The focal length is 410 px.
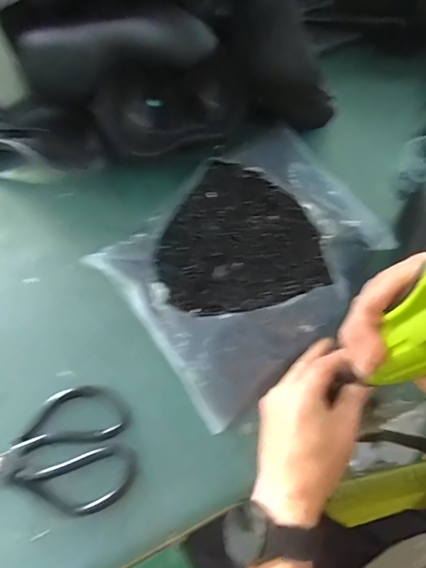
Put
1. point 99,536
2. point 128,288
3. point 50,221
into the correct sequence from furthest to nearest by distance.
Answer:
1. point 50,221
2. point 128,288
3. point 99,536

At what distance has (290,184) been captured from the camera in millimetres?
455

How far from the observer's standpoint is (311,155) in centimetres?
49.1

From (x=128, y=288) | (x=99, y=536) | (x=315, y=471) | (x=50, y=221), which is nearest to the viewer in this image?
(x=315, y=471)

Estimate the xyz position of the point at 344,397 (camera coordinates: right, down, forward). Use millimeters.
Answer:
(110, 95, 341)

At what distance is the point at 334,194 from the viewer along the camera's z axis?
44.2 cm

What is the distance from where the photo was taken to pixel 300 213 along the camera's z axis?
44.5cm

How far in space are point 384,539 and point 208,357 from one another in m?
0.28

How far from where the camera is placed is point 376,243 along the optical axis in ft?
1.37

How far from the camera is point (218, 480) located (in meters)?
0.38

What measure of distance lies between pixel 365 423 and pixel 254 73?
0.40 m

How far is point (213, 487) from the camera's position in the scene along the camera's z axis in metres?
0.38

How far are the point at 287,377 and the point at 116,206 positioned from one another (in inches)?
10.79

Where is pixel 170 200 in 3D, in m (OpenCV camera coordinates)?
(-0.047, -0.095, 0.459)

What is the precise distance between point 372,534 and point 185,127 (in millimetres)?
493

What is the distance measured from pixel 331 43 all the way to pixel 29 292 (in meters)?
0.53

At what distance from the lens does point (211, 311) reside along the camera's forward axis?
417mm

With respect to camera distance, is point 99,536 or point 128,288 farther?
point 128,288

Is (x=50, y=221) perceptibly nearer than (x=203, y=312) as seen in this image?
No

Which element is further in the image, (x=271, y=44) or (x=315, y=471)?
(x=271, y=44)

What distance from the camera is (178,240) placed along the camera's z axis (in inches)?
17.66

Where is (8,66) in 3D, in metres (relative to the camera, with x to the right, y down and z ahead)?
(-0.223, -0.238, 0.445)

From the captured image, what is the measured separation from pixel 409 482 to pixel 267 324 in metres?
0.37
